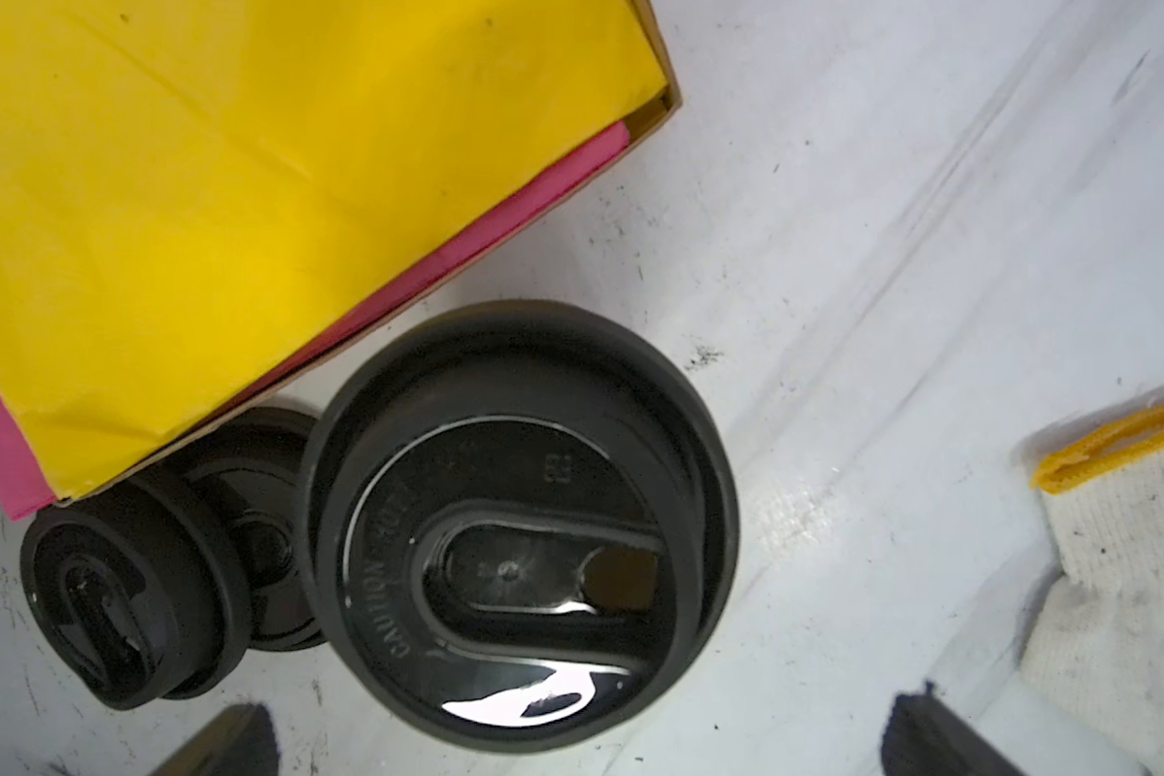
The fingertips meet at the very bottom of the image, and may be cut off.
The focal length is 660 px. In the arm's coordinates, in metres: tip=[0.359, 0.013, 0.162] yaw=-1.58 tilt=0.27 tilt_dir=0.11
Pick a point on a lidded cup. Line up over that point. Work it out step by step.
Lidded cup: at (520, 530)
Going straight down, the gripper lands at: (584, 621)
Gap right in the picture ~ -0.011 m
Gap up in the picture ~ 0.018 m
Picture right, in the arm's axes = (cos(yaw), sin(yaw)) = (cos(-1.58), sin(-1.58)) = (-0.009, -1.000)
Picture up, in the arm's axes = (-sin(yaw), cos(yaw)) = (1.000, -0.009)
Move = gap right * picture right + gap up * picture up = -0.011 * (-0.009, -1.000) + 0.018 * (1.000, -0.009) = (0.018, 0.011) m
Goal = tip + move = (0.359, 0.013) + (0.018, 0.011) = (0.377, 0.024) m
Distance to move = sqrt(0.018**2 + 0.011**2) = 0.021 m
Lined up before the move (within 0.02 m)? 0.021 >= 0.02, so no
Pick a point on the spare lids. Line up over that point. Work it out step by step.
Spare lids: at (160, 593)
Going straight down, the gripper lands at: (584, 621)
Gap right in the picture ~ -0.139 m
Gap up in the picture ~ -0.040 m (measured parallel to the ground, though from here the point appears above the landing spot)
Picture right, in the arm's axes = (cos(yaw), sin(yaw)) = (cos(-1.58), sin(-1.58)) = (-0.009, -1.000)
Picture up, in the arm's axes = (-sin(yaw), cos(yaw)) = (1.000, -0.009)
Move = gap right * picture right + gap up * picture up = -0.139 * (-0.009, -1.000) + (-0.040) * (1.000, -0.009) = (-0.039, 0.139) m
Goal = tip + move = (0.359, 0.013) + (-0.039, 0.139) = (0.320, 0.152) m
Distance to move = sqrt((-0.039)**2 + 0.139**2) = 0.144 m
Lined up before the move (within 0.02 m)? 0.144 >= 0.02, so no
